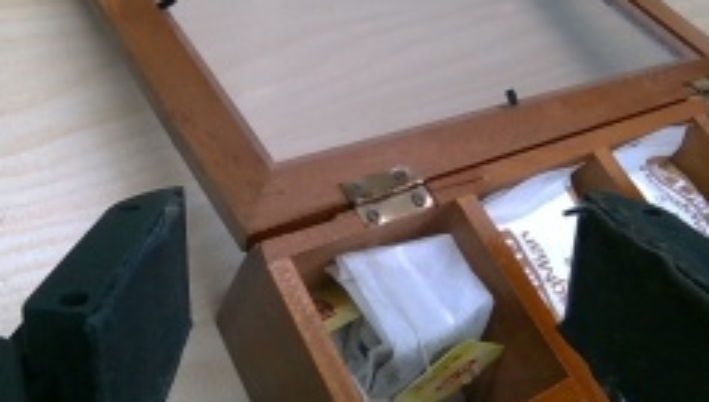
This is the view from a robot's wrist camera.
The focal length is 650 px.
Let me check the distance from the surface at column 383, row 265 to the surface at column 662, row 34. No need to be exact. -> Approx. 21 centimeters.
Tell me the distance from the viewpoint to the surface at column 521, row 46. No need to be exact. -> Approx. 33 centimeters.
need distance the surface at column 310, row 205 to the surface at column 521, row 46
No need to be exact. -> Approx. 20 centimeters.
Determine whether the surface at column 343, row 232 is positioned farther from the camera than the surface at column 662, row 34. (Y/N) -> N.
